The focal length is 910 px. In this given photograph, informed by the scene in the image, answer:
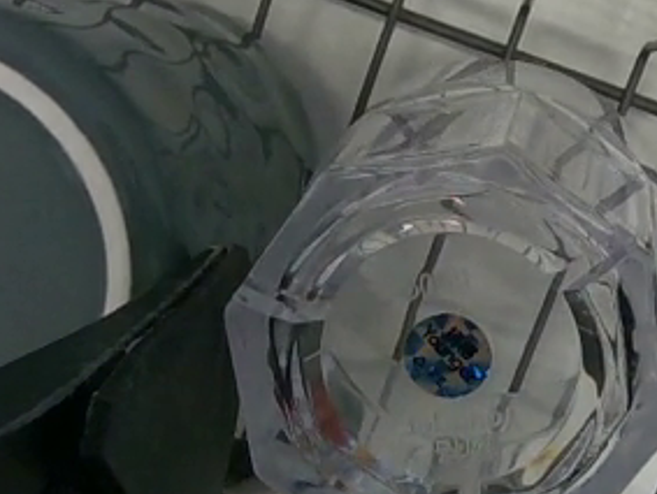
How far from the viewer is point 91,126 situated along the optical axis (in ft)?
0.471

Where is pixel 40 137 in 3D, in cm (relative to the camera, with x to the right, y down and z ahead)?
(-4.3, -1.7, 14.5)

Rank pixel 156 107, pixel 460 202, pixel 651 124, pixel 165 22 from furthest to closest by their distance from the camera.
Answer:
pixel 651 124, pixel 165 22, pixel 156 107, pixel 460 202

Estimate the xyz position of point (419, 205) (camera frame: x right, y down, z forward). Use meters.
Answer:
(0.013, -0.006, 0.133)

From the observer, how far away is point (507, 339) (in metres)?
0.144

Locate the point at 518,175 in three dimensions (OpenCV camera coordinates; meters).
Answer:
(0.028, -0.010, 0.129)

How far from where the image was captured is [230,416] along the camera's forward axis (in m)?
0.143

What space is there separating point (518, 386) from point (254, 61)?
0.106m

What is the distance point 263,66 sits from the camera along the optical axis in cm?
21.6

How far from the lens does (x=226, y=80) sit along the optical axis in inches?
7.31

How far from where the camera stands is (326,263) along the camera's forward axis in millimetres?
138

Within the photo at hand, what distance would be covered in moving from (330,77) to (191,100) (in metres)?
0.085

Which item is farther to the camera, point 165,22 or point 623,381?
point 165,22

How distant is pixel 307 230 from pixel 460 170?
24 millimetres

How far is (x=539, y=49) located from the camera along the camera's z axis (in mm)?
230

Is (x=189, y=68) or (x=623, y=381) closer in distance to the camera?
(x=623, y=381)

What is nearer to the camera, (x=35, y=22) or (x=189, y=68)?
(x=35, y=22)

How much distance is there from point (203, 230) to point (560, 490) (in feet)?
0.235

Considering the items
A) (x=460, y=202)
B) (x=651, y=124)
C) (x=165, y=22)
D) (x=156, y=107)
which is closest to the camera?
(x=460, y=202)

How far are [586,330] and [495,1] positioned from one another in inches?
4.84

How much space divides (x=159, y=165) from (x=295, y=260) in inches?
1.11

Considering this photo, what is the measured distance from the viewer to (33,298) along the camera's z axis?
0.501 feet

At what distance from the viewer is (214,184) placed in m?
0.163
